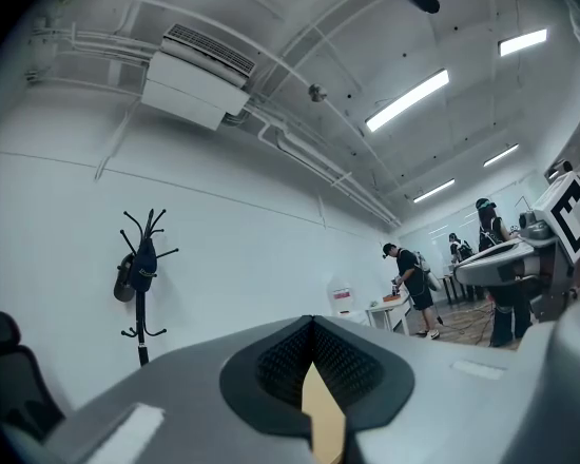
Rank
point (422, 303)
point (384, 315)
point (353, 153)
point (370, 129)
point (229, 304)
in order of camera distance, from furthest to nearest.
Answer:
point (353, 153) → point (384, 315) → point (422, 303) → point (370, 129) → point (229, 304)

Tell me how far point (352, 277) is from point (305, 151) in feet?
6.288

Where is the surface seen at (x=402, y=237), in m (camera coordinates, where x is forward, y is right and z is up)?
(4.167, 3.425, -0.133)

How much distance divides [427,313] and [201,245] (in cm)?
297.7

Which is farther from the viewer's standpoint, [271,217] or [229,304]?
[271,217]

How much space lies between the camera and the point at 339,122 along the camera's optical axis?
2180 millimetres

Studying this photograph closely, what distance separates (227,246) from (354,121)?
8.383 feet

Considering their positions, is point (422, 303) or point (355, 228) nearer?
point (422, 303)

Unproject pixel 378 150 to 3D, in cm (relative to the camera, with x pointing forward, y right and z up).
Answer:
(279.0, 174.6, 171.8)

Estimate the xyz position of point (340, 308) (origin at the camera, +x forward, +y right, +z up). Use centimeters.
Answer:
(161.8, 55.5, -86.8)

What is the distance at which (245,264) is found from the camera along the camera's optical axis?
4.292ft

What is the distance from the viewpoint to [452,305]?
2306mm

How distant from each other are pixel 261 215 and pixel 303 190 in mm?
968

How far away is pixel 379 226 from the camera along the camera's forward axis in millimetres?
4285

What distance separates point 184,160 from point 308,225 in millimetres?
1554

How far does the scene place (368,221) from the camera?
376.3 cm

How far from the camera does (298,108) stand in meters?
2.010

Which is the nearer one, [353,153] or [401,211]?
[353,153]

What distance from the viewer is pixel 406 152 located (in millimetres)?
2785

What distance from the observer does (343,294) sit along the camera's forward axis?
1.628 m

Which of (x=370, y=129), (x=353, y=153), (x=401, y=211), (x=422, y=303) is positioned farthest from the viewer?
(x=401, y=211)

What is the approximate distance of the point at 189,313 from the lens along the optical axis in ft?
2.926

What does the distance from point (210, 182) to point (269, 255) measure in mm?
877
